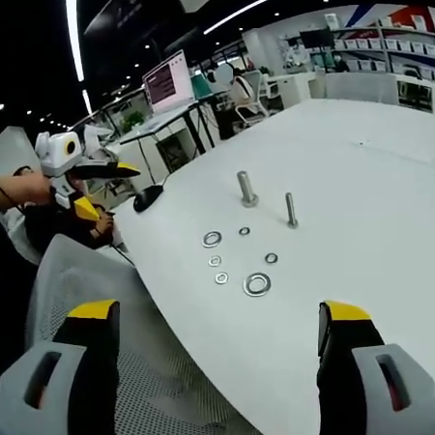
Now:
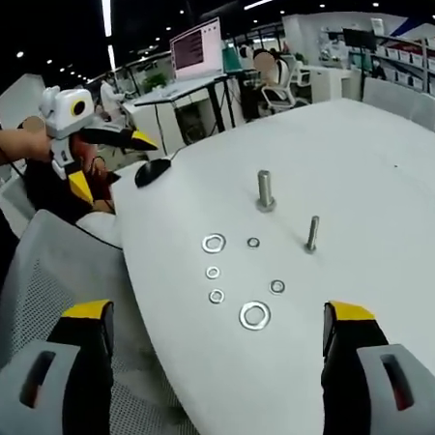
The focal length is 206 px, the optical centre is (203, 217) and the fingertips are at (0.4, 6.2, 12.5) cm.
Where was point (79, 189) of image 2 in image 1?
[86, 211]
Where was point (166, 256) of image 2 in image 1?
[173, 259]
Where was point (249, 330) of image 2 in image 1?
[254, 297]
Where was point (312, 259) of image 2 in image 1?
[296, 232]
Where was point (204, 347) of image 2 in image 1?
[218, 320]
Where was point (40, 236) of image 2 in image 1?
[56, 259]
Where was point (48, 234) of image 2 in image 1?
[64, 257]
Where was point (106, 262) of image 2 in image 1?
[122, 279]
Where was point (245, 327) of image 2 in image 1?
[250, 295]
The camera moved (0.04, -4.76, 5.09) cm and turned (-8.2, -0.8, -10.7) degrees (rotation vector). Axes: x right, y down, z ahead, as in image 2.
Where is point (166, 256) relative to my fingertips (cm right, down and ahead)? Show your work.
Match in image 1: (173, 259)
Lens distortion: small
Without the rotation = (173, 259) rotated by (8.2, 0.8, 10.7) degrees = (172, 223)
Parallax in y = 223 - 256 = -33 px
Pixels from centre = 223 - 217 = 6 px
Depth = (focal length × move down - pixels from centre × move ahead) / parallax = (206 × (-4.76) - 6 × 5.09) / (-33) = (-980.56 - 30.54) / (-33) = -1011.1 / (-33) = 30.6 cm
Right of the camera ≈ -5.6 cm
Down from the camera ≈ 6.0 cm
Offset = (right, down, depth) - fingertips = (-5.6, 6.0, 30.6) - (0.4, 6.2, 12.5) = (-6.0, -0.2, 18.1) cm
Is that point where the fingertips would close? no
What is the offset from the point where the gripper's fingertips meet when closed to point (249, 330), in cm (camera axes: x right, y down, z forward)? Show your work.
Match in image 1: (254, 297)
Lens distortion: too large to triangulate
Depth by eye ≈ 19.6 cm
Right of the camera ≈ 5.0 cm
Down from the camera ≈ 12.3 cm
Offset = (right, down, depth) - fingertips = (5.0, 12.3, 19.6) - (0.4, 6.2, 12.5) = (4.6, 6.1, 7.1) cm
Is that point where the fingertips would close? no
